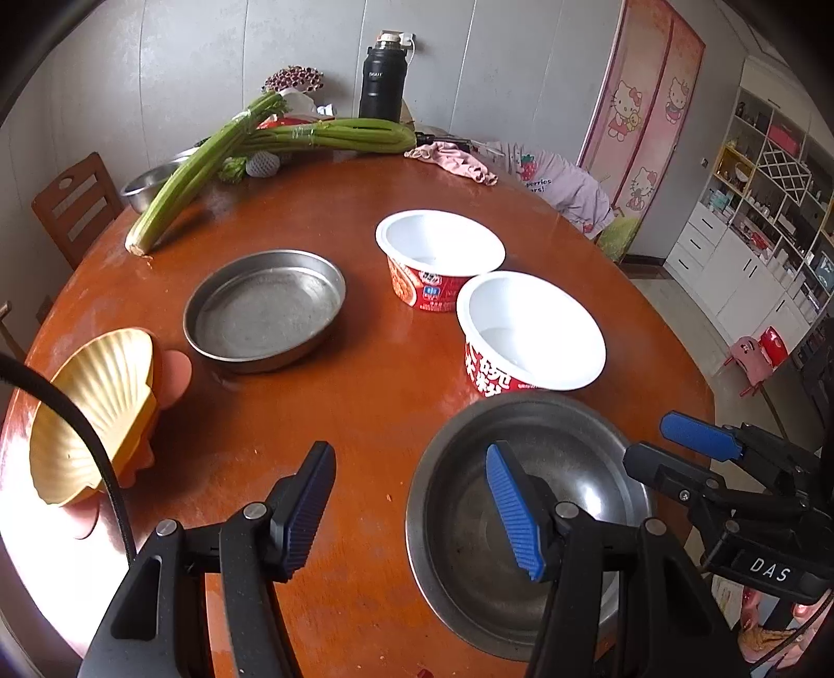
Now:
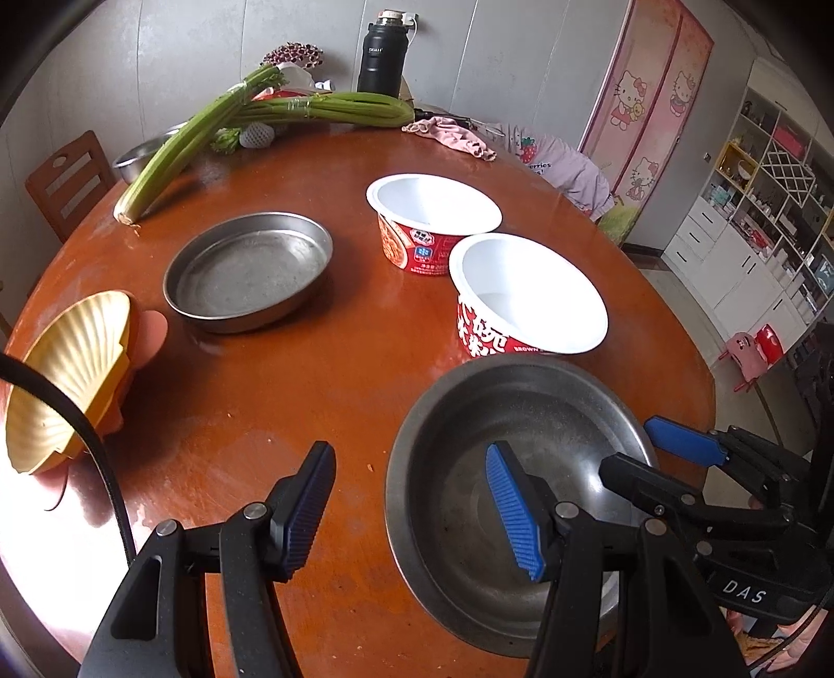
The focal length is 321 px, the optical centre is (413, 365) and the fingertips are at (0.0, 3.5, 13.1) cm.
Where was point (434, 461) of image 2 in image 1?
[447, 490]
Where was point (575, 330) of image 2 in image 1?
[574, 364]
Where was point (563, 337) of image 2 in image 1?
[563, 371]
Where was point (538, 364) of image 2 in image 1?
[539, 400]
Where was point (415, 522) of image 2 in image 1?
[431, 544]
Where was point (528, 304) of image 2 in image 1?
[532, 340]
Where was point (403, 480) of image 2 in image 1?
[420, 507]
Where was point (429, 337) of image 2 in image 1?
[439, 374]
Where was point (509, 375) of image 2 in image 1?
[513, 411]
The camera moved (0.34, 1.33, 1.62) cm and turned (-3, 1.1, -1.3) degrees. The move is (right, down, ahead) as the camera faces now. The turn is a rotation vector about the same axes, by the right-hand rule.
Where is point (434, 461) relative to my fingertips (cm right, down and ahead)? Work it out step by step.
In image 1: (447, 490)
Lens distortion: too large to triangulate
Depth ≈ 14.6 cm
Right of the camera = (x - centre x) * depth / focal length = (434 - 413) * 14.6 / 321 = 1.0 cm
Down from the camera = (y - centre y) * depth / focal length = (461 - 365) * 14.6 / 321 = 4.4 cm
From the fingertips = (right, down, depth) - fingertips = (1.0, 4.4, 14.6) - (0.0, 3.5, 13.1) = (1.0, 0.9, 1.5) cm
Between the fingers? maybe
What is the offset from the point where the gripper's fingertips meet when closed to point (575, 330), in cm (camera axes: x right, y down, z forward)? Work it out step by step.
In image 1: (574, 364)
Lens distortion: too large to triangulate
Depth ≈ 19.3 cm
Right of the camera ≈ 10.8 cm
Down from the camera ≈ -2.3 cm
From the fingertips = (right, down, depth) - fingertips = (10.8, -2.3, 19.3) - (0.0, 3.5, 13.1) = (10.8, -5.8, 6.2) cm
Between the fingers? no
